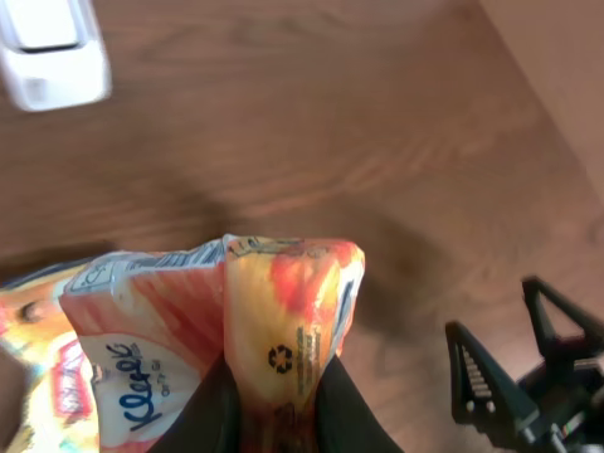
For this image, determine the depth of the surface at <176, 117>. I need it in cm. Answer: 47.5cm
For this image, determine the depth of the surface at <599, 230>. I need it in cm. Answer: 73.4cm
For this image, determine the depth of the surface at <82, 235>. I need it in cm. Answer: 39.1cm
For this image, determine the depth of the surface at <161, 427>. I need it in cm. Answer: 11.2cm
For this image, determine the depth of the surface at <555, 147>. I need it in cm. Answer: 76.1cm
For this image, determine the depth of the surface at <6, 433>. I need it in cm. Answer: 31.8cm
